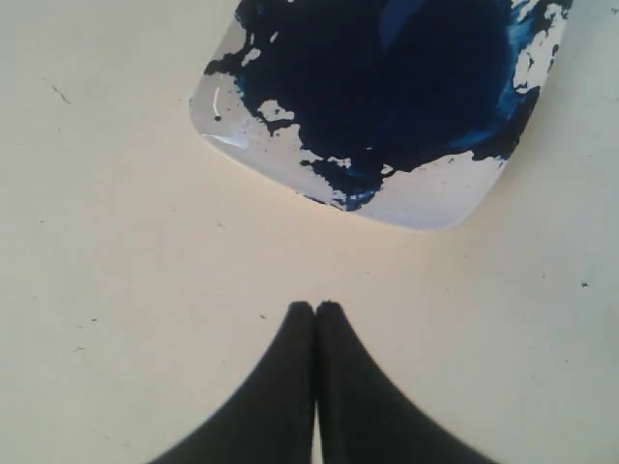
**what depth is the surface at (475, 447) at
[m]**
That's 0.287 m.

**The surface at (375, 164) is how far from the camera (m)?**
Close to 0.343 m.

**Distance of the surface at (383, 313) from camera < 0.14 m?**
Nope

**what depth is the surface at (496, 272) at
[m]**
Somewhere near 0.309 m.

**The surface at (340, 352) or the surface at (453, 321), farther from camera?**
The surface at (453, 321) lies farther out.

